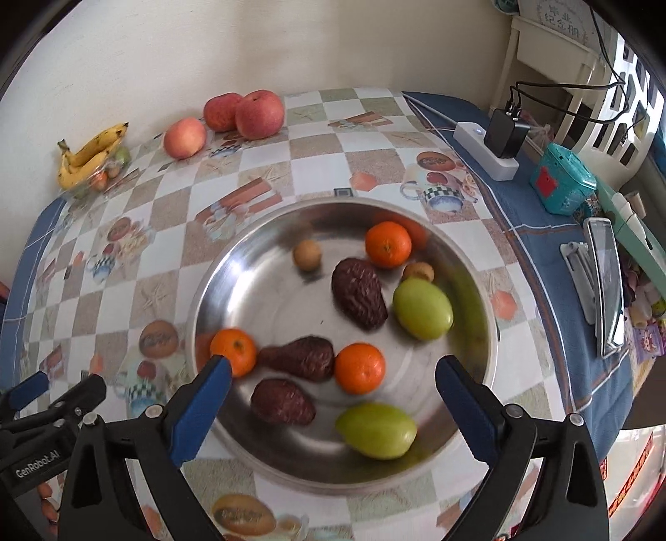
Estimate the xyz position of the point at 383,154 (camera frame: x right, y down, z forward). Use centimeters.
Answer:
(6.6, -16.8, 29.1)

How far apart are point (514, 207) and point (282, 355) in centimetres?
31.1

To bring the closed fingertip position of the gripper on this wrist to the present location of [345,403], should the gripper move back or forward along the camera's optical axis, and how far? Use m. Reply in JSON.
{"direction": "forward", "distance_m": 0.052}

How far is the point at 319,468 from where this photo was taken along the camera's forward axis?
0.144 m

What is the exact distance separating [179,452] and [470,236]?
0.951ft

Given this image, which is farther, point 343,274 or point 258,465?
point 343,274

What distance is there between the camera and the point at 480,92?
1.332 ft

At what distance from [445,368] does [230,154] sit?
0.374m

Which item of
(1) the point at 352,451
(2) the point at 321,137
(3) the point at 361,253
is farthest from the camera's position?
(2) the point at 321,137

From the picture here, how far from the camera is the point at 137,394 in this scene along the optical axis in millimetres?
179

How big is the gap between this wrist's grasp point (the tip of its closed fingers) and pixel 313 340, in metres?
0.050

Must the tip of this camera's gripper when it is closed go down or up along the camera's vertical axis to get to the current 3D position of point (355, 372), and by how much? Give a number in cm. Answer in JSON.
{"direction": "down", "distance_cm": 2.2}

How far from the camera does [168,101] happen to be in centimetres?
34.5

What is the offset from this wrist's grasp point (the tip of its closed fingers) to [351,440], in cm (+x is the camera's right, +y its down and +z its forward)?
(1.2, 6.7, 1.9)

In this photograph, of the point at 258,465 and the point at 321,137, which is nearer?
the point at 258,465

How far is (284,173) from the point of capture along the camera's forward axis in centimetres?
28.2

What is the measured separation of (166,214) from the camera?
0.899 feet

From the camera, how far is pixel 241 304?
0.707 feet

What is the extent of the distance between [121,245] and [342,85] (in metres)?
0.493

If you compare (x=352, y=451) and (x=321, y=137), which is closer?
(x=352, y=451)

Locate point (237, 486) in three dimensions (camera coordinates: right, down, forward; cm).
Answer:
(-7.5, 16.0, 14.7)

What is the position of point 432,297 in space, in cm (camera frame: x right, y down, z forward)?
(7.4, 0.8, 17.8)

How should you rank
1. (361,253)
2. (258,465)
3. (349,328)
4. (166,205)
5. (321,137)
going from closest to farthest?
1. (258,465)
2. (349,328)
3. (361,253)
4. (166,205)
5. (321,137)

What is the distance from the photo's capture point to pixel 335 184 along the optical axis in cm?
27.4

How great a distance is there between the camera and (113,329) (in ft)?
0.690

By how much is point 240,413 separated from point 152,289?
17.0 cm

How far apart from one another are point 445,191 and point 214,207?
27.3 cm
